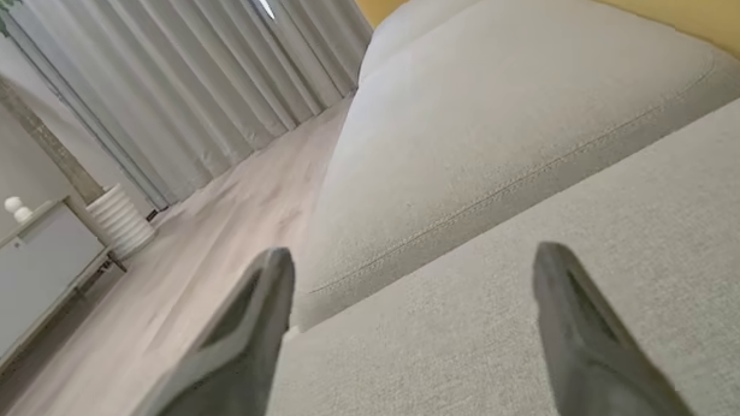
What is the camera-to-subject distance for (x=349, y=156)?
0.931m

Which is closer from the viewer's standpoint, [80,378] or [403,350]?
[403,350]

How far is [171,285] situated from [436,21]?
147.6 centimetres

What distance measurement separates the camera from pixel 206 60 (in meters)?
3.732

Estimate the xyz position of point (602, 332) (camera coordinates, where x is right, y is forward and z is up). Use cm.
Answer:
(3.3, 8.3, -1.8)

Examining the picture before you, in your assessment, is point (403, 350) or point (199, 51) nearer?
point (403, 350)

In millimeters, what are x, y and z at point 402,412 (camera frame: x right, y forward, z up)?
(17, 311, -109)

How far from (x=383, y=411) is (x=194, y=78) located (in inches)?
147.26

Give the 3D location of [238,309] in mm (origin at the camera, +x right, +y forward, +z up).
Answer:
(-20, 94, -16)

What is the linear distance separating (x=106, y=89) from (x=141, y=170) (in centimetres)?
55.0

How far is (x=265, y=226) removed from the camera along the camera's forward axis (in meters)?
2.310

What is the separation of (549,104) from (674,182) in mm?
295

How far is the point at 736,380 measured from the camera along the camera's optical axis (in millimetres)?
218

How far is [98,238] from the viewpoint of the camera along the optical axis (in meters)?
3.050

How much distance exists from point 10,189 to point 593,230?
345.9cm

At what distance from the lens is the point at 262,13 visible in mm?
3591

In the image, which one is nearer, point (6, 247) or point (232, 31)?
point (6, 247)

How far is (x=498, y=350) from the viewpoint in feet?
1.014

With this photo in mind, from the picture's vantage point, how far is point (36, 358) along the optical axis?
267.6 cm

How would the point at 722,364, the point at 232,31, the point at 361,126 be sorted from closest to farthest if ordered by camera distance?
1. the point at 722,364
2. the point at 361,126
3. the point at 232,31

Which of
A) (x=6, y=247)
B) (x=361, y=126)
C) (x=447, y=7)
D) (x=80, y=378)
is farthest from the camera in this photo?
(x=6, y=247)

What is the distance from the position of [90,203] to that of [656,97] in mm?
3266

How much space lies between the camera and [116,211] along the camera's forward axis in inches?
131.41
